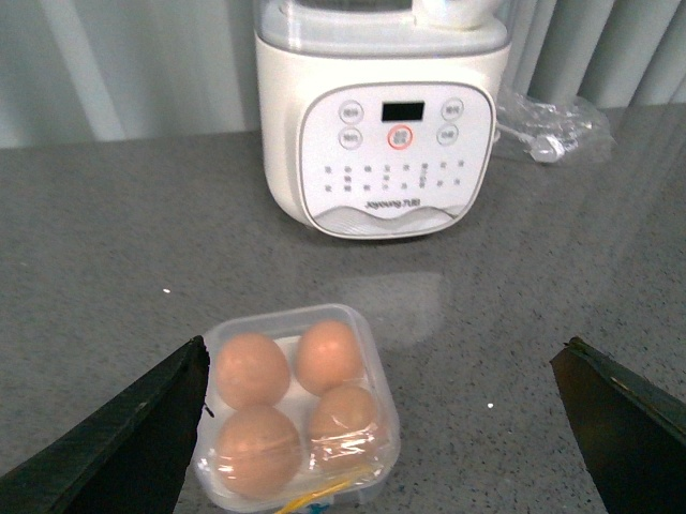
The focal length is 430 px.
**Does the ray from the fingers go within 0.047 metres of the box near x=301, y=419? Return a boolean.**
False

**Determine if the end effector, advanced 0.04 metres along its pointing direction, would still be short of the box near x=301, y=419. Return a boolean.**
True

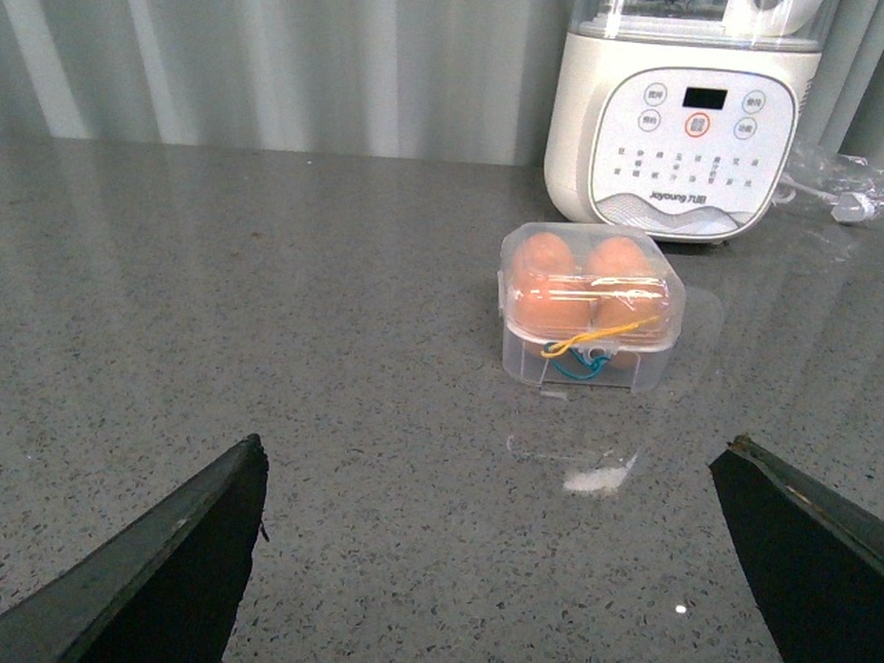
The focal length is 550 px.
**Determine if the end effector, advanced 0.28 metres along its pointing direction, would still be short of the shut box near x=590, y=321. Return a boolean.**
False

